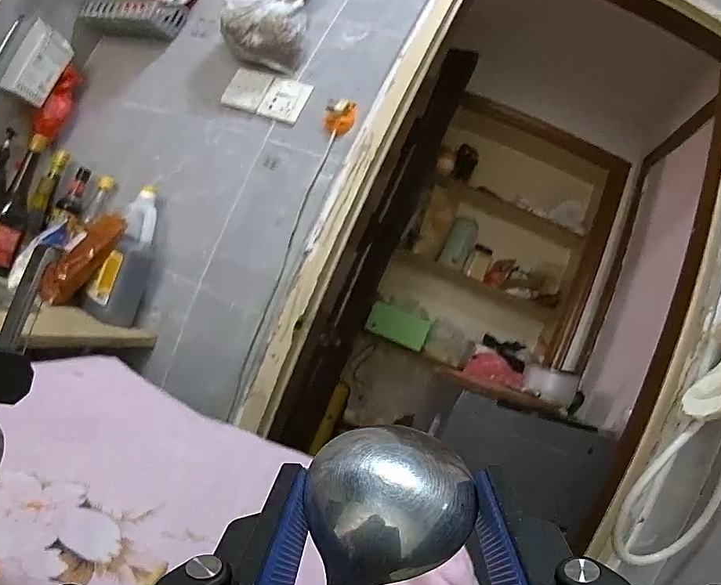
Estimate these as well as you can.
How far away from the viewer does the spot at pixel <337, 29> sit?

88.2 cm

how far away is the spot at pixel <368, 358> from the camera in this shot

213.8 cm

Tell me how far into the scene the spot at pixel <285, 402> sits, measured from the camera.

91.4 cm

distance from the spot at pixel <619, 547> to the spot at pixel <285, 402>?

66.8 cm

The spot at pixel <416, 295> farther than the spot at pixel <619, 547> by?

153.5 cm

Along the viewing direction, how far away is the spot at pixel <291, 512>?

9.7 cm

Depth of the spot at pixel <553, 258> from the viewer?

211.6 cm

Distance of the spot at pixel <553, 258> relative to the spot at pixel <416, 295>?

67.0 cm

